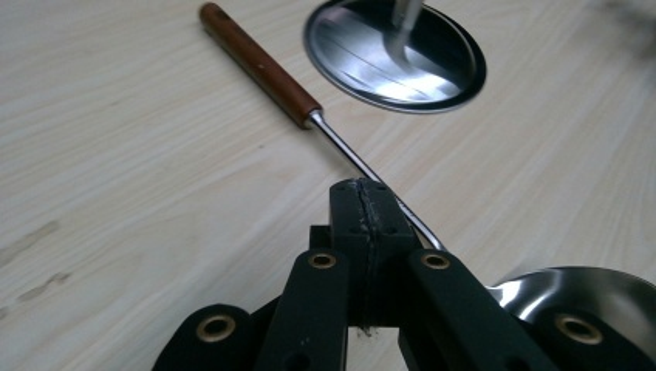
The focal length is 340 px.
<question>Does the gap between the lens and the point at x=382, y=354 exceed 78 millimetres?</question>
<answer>yes</answer>
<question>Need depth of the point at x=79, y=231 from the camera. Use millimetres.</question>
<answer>I'd estimate 159 millimetres.</answer>
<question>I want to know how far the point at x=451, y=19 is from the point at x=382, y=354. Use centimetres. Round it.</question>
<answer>I get 28 centimetres.</answer>
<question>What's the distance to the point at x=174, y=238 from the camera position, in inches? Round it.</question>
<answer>That's 6 inches.</answer>
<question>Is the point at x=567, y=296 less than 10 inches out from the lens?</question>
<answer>yes</answer>
